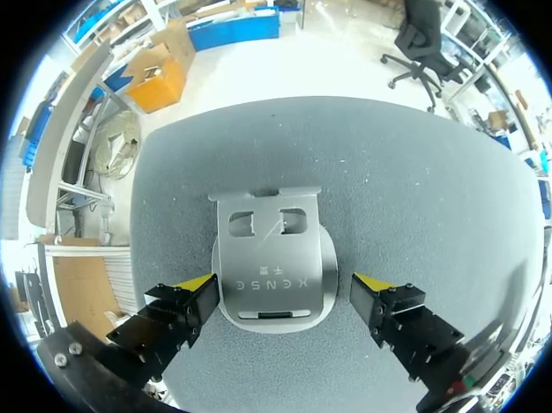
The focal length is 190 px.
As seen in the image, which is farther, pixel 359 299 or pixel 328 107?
pixel 328 107

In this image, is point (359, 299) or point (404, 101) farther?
point (404, 101)

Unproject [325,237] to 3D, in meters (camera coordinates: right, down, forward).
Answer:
(0.033, 0.021, 0.120)

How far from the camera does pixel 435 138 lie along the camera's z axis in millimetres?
133

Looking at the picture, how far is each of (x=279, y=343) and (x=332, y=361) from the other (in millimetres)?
48

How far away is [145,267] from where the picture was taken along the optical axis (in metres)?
0.124

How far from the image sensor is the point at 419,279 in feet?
0.365

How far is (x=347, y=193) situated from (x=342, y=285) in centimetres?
6.7

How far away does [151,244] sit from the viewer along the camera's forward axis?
127 millimetres

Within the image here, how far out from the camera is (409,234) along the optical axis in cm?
11.9

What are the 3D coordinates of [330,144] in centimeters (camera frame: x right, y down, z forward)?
(4.2, -4.8, 13.5)

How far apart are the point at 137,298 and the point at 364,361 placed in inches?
8.21

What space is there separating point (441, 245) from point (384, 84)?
147.9cm

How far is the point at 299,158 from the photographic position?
0.134 m

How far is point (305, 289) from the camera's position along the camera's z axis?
98 millimetres

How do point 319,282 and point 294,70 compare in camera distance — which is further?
point 294,70

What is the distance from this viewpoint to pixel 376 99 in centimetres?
97.3
